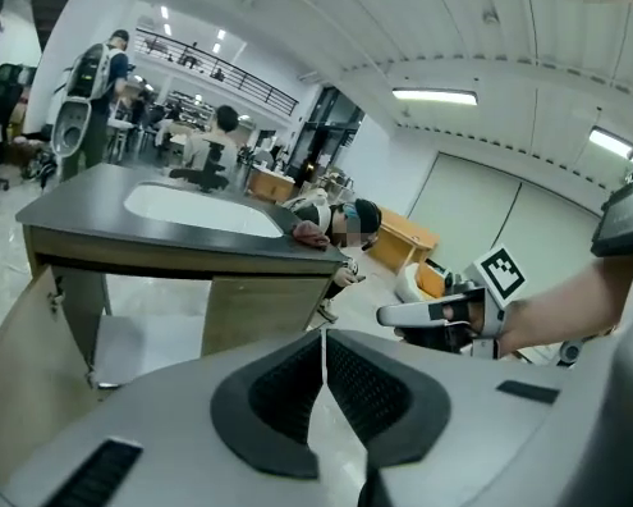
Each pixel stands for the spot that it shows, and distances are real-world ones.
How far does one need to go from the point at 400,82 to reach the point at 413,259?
2.968m

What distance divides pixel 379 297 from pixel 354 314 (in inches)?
26.61

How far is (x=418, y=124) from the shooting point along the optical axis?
10.854 feet

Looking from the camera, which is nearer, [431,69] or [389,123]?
[431,69]

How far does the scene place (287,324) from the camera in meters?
0.666

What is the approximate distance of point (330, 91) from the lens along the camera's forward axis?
5596mm

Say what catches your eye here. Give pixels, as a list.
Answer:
- open door (12,359)

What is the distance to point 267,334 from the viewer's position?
2.097ft

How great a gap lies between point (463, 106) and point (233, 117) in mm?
3175

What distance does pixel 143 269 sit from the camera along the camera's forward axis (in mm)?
303

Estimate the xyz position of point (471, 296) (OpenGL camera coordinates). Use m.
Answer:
(0.174, -0.053, -0.183)

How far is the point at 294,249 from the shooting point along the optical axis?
52.5 centimetres

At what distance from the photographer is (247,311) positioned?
527 millimetres

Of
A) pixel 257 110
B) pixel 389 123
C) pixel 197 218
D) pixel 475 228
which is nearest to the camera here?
pixel 197 218

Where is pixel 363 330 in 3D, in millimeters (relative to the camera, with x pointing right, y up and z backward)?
(395, -659, -1567)

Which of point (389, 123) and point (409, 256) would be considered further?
point (389, 123)

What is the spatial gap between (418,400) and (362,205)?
1.033 m

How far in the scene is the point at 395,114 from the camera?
3324mm
